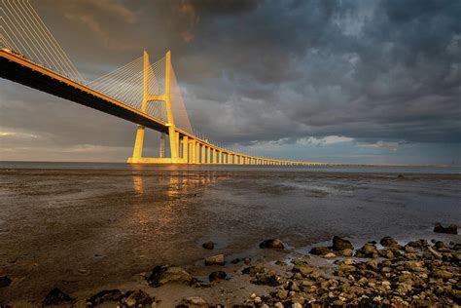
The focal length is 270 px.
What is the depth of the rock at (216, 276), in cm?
464.5
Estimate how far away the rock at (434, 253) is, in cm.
593.0
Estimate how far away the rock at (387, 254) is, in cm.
593.0
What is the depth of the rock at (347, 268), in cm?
496.9
